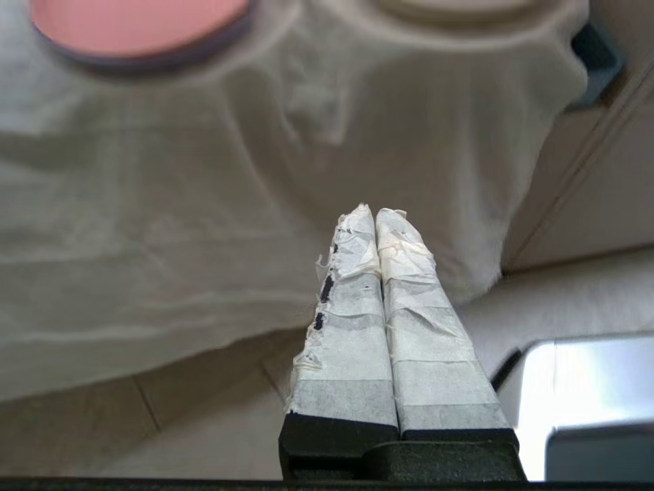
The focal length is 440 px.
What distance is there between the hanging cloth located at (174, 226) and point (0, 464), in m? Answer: 0.610 m
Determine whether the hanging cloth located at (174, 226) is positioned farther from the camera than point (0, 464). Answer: No
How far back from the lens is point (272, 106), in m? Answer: 0.373 m
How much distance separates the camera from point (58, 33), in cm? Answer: 35.4 cm
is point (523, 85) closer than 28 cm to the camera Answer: No
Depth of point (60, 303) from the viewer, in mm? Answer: 402 mm
